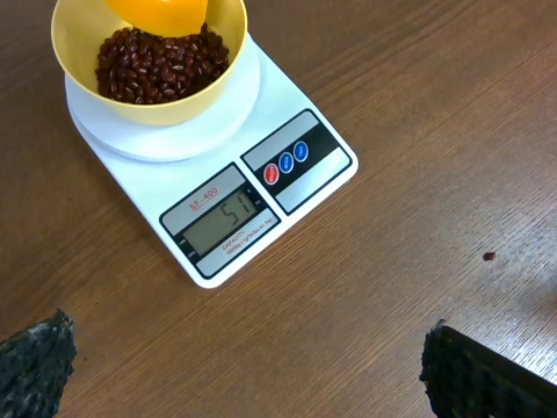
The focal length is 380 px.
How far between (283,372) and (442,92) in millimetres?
267

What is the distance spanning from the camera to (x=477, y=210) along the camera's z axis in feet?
1.013

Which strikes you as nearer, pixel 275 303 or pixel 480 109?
pixel 275 303

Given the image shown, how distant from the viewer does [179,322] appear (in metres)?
0.259

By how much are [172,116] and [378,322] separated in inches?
7.90

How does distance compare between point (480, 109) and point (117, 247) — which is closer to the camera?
point (117, 247)

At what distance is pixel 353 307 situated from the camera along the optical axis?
0.906ft

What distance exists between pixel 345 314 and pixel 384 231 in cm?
7.0

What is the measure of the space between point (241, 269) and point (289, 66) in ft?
0.590

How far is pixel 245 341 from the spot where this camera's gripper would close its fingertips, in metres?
0.177

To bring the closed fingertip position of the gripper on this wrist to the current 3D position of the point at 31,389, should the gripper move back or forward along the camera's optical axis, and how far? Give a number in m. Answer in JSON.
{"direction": "back", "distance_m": 0.019}

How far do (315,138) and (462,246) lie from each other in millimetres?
141

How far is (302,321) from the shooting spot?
26.9 centimetres

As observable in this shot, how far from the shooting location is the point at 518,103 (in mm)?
342

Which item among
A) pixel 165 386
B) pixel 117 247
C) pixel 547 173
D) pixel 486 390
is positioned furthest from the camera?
pixel 547 173

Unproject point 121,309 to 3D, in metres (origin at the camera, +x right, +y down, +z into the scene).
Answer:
(-0.111, 0.071, 0.257)

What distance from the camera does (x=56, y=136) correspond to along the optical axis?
0.288 meters

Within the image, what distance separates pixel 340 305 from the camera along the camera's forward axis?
0.904 feet

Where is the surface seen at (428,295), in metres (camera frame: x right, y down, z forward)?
(0.110, 0.064, 0.285)

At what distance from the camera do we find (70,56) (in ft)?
0.751

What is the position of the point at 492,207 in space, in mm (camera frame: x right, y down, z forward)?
(171, -1, 311)

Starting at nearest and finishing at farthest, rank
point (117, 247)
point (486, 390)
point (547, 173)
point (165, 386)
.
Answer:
point (486, 390)
point (165, 386)
point (117, 247)
point (547, 173)

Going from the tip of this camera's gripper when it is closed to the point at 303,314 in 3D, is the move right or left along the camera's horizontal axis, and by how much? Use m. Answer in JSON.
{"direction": "right", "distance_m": 0.024}

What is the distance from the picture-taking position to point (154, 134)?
0.257 meters

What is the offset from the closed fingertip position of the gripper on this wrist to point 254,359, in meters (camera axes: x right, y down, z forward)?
(-0.010, 0.070, 0.164)

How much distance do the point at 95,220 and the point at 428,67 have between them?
1.014ft
